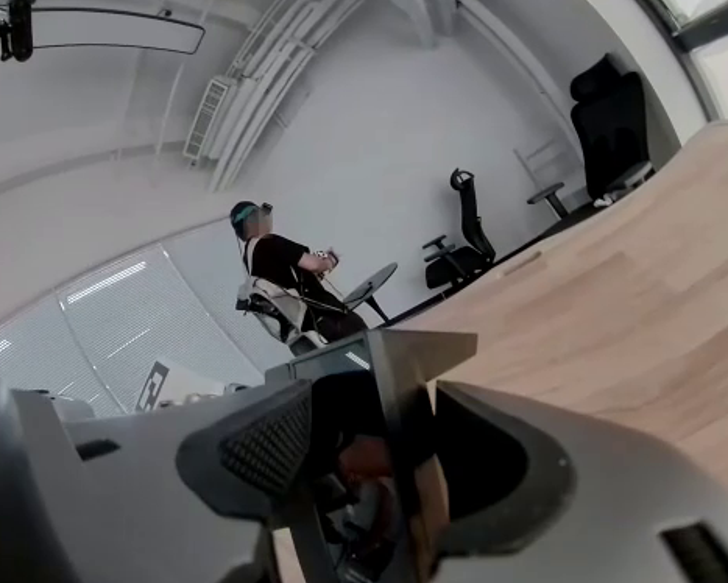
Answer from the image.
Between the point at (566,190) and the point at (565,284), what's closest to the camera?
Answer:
The point at (565,284).
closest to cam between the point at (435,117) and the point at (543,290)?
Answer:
The point at (543,290).
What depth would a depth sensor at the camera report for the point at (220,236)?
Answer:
Roughly 2.32 m.
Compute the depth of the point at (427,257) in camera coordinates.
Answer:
Roughly 1.67 m.
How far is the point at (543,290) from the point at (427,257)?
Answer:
Roughly 1.31 m.
